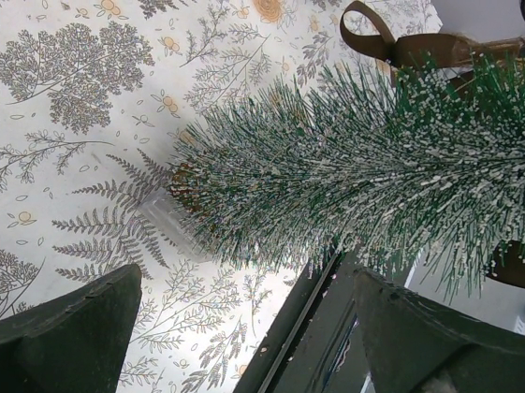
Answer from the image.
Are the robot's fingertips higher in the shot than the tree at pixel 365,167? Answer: no
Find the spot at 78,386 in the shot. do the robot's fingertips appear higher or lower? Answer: higher
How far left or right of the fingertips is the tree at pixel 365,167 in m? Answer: 0.057 metres to the right
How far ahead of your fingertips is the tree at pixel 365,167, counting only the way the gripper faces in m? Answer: 0.054 metres
